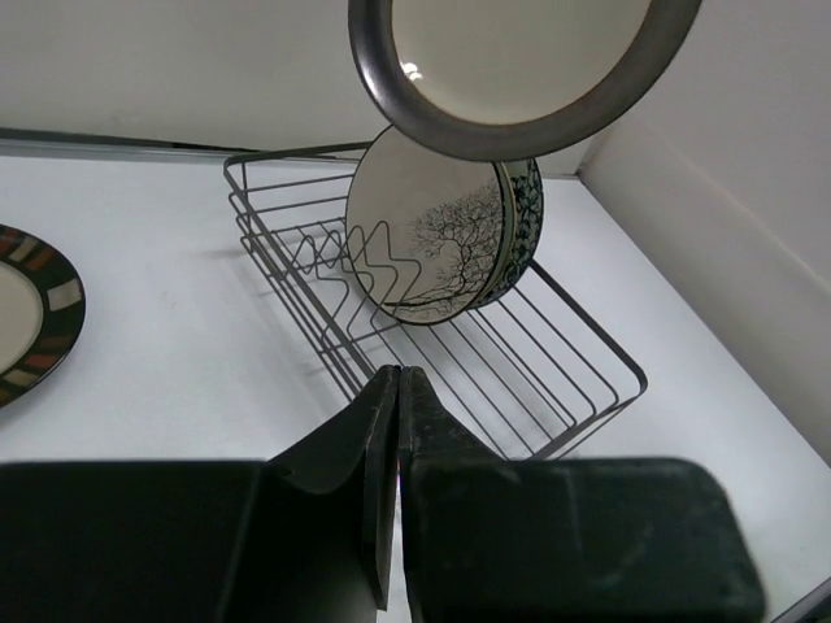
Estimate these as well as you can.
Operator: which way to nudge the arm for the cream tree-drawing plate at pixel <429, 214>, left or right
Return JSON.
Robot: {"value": "right"}
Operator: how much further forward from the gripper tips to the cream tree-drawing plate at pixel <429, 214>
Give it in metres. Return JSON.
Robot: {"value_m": 0.326}
